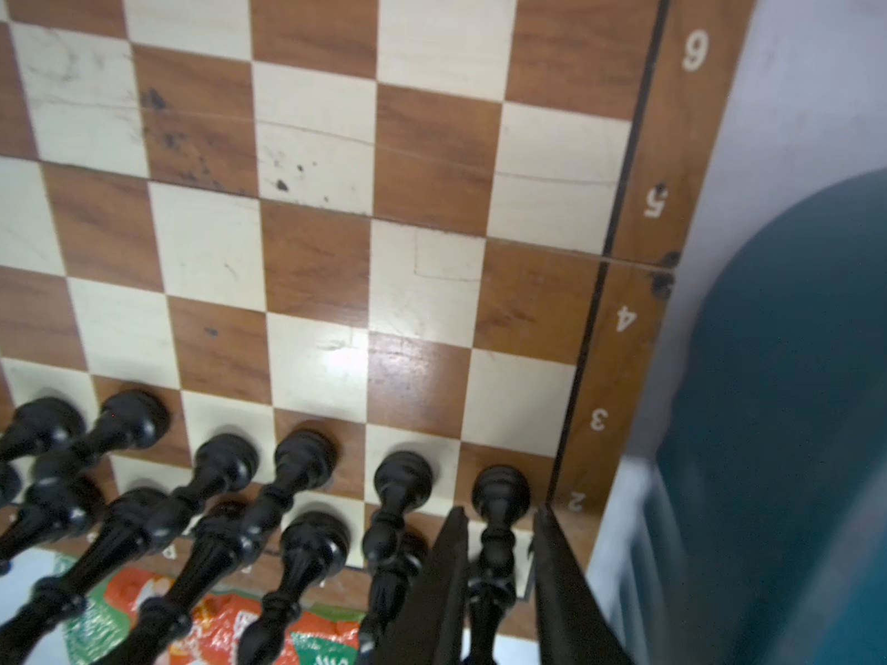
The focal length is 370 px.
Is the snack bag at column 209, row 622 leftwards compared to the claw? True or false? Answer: True
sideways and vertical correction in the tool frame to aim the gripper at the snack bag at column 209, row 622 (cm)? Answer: Shift 10.1 centimeters to the left and 6.3 centimeters down.
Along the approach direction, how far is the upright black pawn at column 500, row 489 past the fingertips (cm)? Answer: 0.6 centimeters ahead.
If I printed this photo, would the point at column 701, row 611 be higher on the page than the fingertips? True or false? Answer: False.
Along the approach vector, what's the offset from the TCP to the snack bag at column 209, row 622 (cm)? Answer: 1.1 centimeters.
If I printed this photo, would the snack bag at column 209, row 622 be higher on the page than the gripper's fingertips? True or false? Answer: False.
